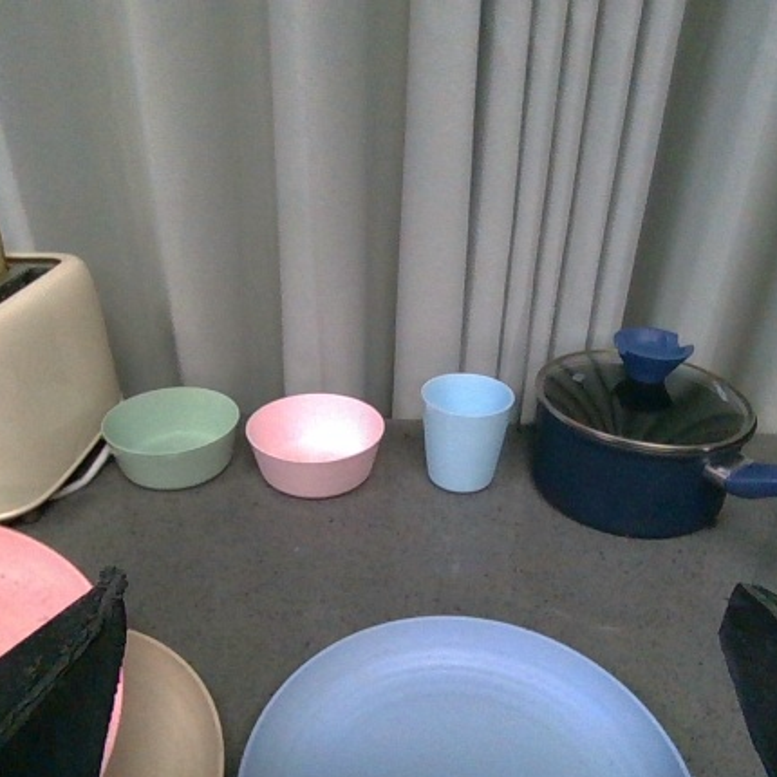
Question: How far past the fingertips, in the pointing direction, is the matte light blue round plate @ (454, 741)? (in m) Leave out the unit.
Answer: 0.177

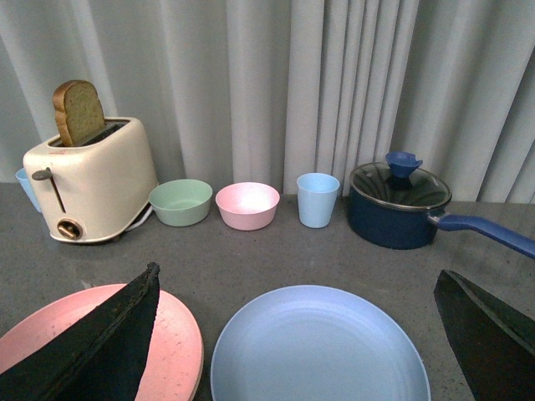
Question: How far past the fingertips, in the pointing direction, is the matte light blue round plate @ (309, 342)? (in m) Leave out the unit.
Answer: 0.178

